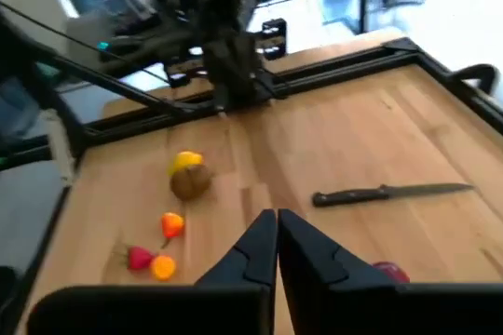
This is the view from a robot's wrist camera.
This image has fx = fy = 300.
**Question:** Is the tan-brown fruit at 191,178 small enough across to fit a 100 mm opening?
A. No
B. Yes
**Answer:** B

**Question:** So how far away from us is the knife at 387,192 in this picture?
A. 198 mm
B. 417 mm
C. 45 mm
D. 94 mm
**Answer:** B

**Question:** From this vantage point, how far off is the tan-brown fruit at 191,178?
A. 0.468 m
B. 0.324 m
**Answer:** A

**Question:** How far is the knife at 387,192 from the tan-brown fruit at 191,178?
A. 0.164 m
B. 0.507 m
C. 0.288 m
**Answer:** C

